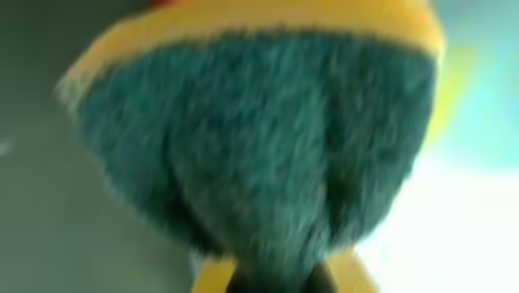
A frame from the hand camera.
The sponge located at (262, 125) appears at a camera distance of 7cm.
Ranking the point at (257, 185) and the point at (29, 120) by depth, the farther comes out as the point at (29, 120).
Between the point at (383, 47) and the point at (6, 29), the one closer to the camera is the point at (383, 47).
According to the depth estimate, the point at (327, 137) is 7cm from the camera.
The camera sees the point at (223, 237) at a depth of 8cm.
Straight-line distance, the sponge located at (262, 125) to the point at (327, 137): 1cm.
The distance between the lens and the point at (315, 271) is 8cm.
